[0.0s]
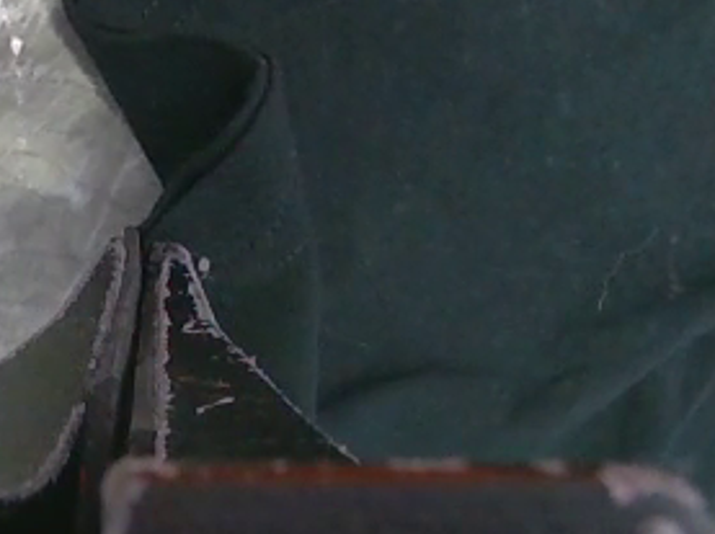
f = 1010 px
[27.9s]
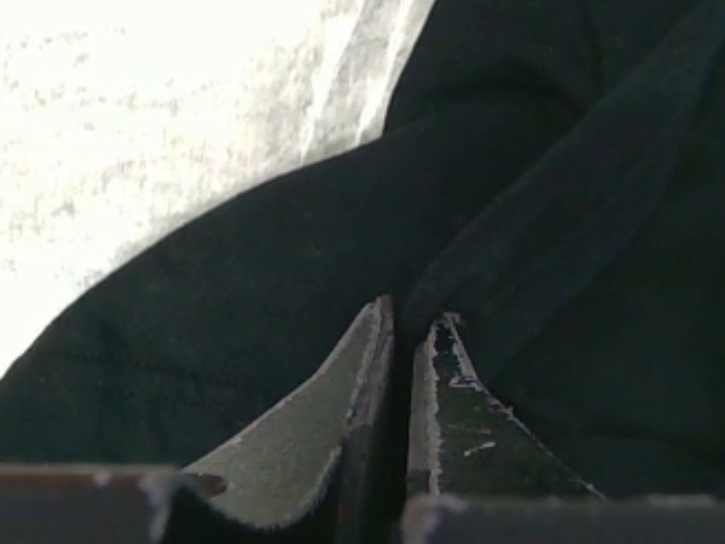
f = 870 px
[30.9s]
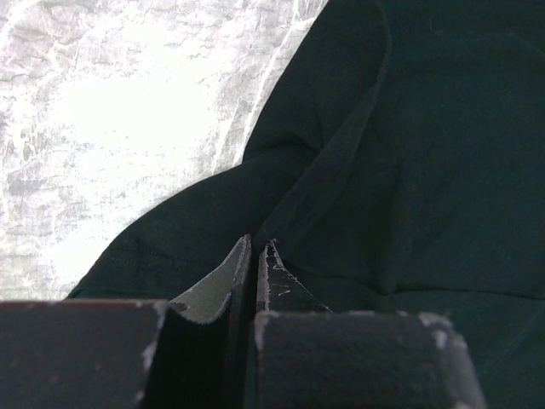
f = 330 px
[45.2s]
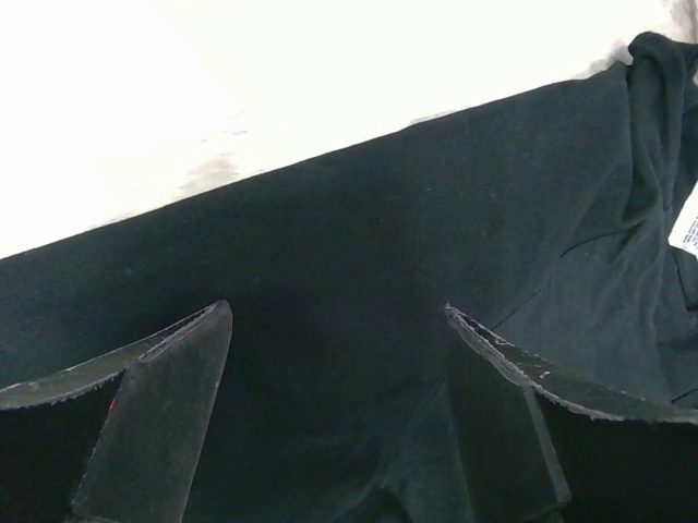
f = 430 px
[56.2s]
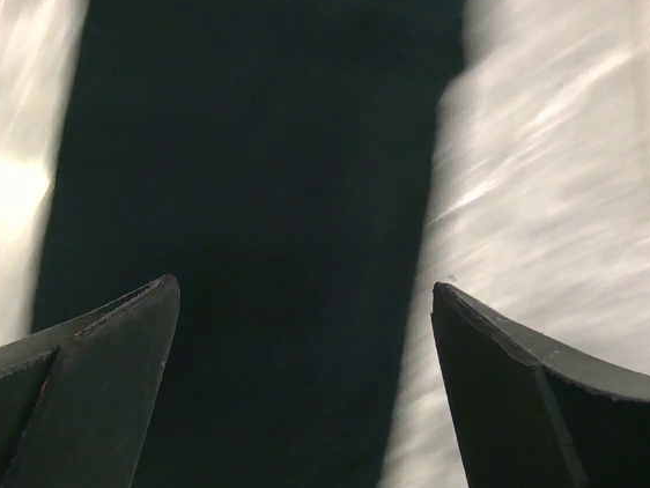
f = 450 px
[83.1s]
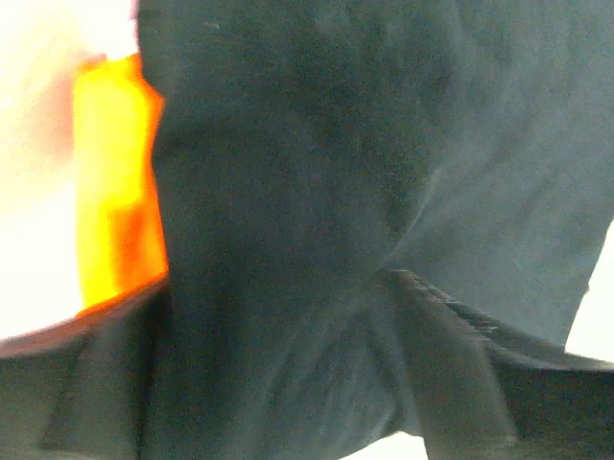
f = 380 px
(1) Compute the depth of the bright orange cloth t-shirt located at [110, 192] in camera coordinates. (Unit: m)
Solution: about 0.110 m
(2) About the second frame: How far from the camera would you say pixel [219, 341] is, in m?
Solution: about 0.211 m
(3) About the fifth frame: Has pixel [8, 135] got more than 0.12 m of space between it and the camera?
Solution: yes
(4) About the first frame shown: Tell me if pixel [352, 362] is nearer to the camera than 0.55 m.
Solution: yes
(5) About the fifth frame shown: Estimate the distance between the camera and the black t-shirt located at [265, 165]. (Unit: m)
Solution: about 0.259 m
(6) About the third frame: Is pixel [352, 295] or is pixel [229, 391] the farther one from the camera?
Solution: pixel [352, 295]
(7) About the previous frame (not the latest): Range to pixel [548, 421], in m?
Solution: about 0.073 m
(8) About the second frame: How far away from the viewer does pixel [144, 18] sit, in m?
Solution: about 0.199 m
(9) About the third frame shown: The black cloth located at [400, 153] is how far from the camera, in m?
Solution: about 0.224 m
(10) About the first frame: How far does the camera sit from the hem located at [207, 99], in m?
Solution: about 0.183 m
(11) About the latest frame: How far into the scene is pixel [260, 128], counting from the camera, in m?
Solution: about 0.132 m
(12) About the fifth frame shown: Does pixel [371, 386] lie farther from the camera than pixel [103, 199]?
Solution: yes
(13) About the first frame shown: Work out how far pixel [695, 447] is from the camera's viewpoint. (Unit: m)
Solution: about 0.311 m
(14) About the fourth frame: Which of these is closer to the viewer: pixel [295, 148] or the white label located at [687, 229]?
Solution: pixel [295, 148]
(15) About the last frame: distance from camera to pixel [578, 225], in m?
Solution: about 0.241 m
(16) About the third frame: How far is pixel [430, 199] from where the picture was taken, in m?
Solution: about 0.232 m
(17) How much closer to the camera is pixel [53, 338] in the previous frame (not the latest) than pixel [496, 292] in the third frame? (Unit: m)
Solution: 0.156 m
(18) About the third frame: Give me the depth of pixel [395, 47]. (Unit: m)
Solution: about 0.215 m
